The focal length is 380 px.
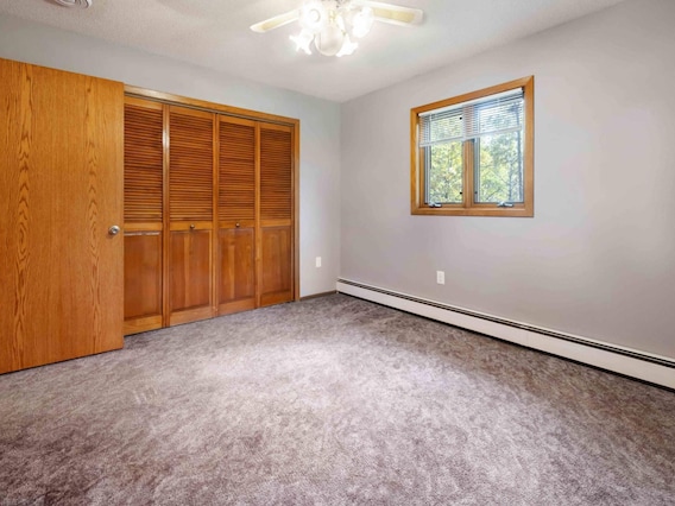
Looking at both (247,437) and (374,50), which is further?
(374,50)

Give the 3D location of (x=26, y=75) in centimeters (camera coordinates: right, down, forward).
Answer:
(-197, -113, 230)

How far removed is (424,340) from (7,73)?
11.2 ft

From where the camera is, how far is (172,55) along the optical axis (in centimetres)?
316

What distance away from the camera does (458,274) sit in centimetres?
346

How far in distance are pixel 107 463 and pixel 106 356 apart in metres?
1.32

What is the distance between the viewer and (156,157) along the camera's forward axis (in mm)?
3155

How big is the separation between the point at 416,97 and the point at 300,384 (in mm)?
2901

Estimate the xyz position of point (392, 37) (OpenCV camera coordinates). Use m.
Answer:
(0.41, -1.63, 2.85)

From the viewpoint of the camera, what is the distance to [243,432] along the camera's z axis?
68.8 inches

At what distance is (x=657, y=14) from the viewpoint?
2308mm

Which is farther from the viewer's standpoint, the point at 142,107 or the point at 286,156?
the point at 286,156

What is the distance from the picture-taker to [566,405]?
206cm

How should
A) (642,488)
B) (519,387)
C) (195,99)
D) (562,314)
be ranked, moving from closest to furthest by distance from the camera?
(642,488)
(519,387)
(562,314)
(195,99)

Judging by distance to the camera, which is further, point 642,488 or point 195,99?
point 195,99

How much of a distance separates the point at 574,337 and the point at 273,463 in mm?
2253

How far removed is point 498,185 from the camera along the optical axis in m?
3.21

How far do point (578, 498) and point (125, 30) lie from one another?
3758 millimetres

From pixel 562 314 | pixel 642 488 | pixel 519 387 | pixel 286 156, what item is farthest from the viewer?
pixel 286 156

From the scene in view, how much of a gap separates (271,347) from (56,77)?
7.75 feet

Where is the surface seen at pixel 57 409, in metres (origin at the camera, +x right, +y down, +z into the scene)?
(-1.47, 0.82, 1.90)

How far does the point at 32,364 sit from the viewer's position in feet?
7.81

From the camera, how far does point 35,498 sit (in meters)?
1.31
